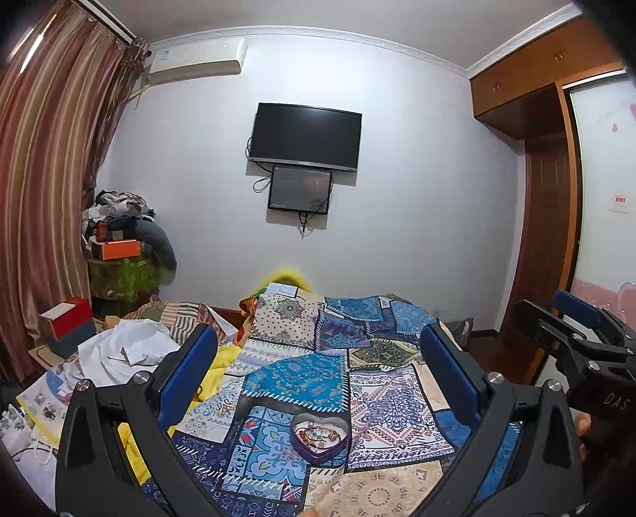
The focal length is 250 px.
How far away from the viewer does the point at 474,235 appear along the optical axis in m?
1.805

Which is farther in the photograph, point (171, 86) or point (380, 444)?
point (171, 86)

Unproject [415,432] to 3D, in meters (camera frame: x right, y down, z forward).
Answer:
(0.169, 0.308, 0.320)

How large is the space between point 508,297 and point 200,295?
2821 millimetres

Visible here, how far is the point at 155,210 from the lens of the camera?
5.190 feet

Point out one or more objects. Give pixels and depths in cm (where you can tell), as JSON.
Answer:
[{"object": "patchwork bedspread", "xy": [302, 378], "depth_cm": 51.7}, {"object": "red box", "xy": [66, 322]}, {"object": "wardrobe", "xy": [557, 199]}, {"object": "purple heart-shaped tin", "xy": [320, 438], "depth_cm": 32.5}, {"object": "TV", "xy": [304, 137], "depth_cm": 152.8}]

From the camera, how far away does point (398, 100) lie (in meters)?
1.577

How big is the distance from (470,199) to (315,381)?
1951 millimetres

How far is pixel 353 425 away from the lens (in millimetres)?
387

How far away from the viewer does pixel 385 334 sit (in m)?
0.881

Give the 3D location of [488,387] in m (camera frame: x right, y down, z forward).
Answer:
(0.062, 0.048, 0.064)

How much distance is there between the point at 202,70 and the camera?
1.377 meters

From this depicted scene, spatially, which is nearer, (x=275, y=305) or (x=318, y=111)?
(x=275, y=305)

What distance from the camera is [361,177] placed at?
1.666 m

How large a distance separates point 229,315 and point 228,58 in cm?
179.3

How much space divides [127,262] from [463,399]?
1681 millimetres

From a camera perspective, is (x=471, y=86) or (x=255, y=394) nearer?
(x=255, y=394)

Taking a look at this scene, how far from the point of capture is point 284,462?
0.280 metres
